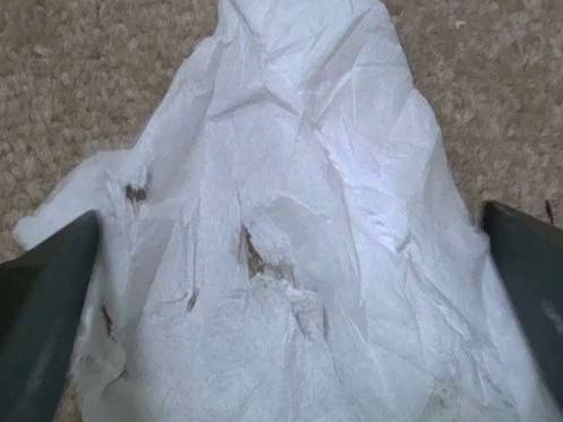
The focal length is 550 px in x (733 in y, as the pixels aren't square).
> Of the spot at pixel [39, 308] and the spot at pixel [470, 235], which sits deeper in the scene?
The spot at pixel [470, 235].
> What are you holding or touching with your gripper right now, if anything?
Possibly the crumpled white sheet; contact isn't clear.
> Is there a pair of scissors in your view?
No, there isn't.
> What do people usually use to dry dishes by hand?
A dish towel
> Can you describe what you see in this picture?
A crumpled, thin white sheet that looks like tissue or a plastic bag, with a few dark marks or holes, lies on a tan carpet between two dark gripper fingers.
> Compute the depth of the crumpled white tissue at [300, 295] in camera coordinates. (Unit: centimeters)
12.0 centimeters.
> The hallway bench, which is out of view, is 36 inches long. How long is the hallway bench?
36 inches
